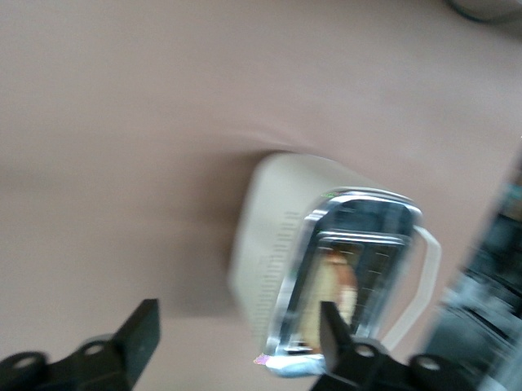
Input: which way to nudge the arm for the bread at 338,286, left or right
Format: JSON
Output: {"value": "right"}
Input: How far in the gripper's pointing direction does the cream toaster at 281,243 lie beyond the fingertips? (in cm) Format: JSON
Output: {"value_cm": 19.1}
Input: What is the forward (approach-axis) distance from the jaw tips to the bread at 338,286? (in cm) Format: JSON
Output: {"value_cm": 15.7}
